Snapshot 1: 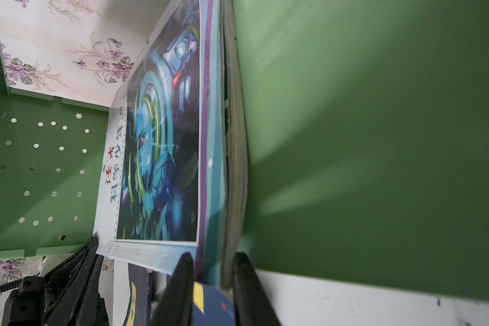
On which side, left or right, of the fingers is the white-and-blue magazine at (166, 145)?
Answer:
Left
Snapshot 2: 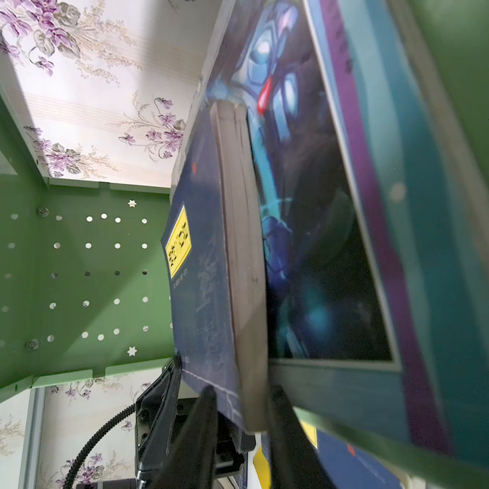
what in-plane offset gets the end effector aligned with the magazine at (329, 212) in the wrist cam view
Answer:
Right 2.7 cm and up 6.0 cm
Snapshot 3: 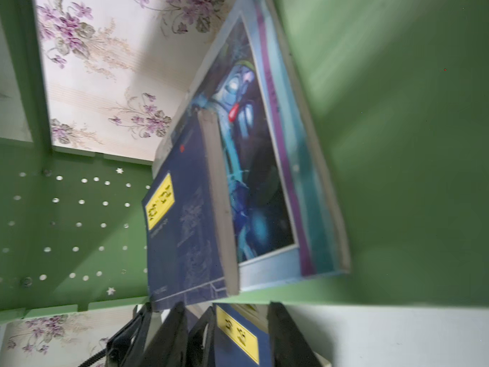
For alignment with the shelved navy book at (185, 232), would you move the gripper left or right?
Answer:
Left
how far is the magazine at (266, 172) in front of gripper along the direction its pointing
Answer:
5.9 cm
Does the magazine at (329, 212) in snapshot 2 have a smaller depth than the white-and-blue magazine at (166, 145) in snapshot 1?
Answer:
Yes
